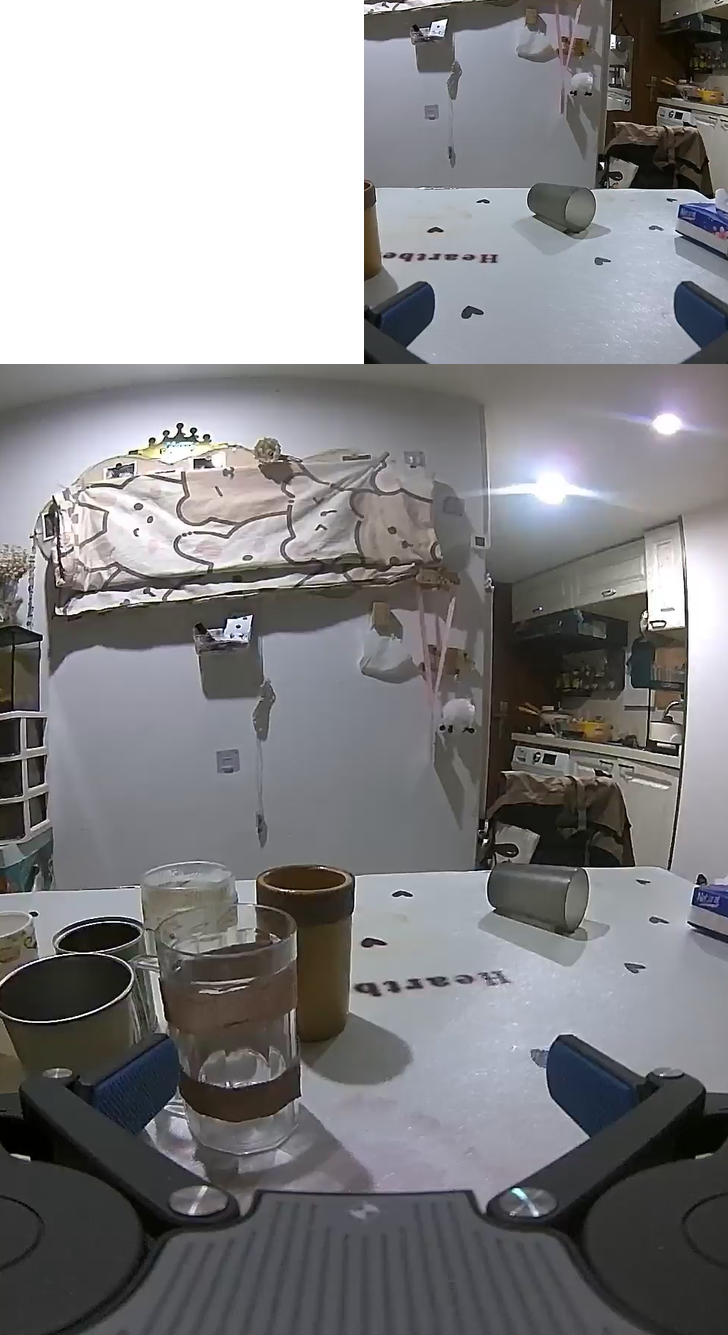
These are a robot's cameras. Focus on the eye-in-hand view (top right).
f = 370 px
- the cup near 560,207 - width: 7.3 centimeters
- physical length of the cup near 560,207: 12.6 centimeters
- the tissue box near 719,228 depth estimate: 53.4 centimeters
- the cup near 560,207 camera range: 60.5 centimeters
